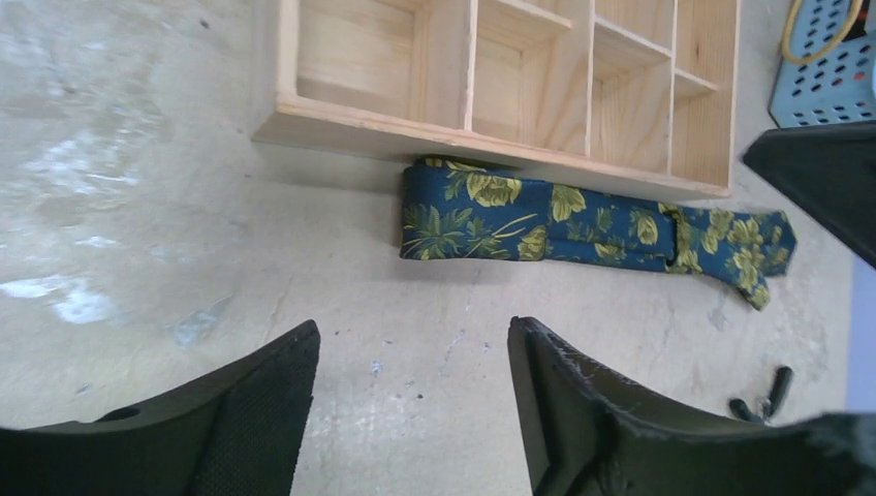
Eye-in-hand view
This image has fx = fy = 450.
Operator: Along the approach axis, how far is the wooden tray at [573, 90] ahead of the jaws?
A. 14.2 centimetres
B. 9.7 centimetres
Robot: A
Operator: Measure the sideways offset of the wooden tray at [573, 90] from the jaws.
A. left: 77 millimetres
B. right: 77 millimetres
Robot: B
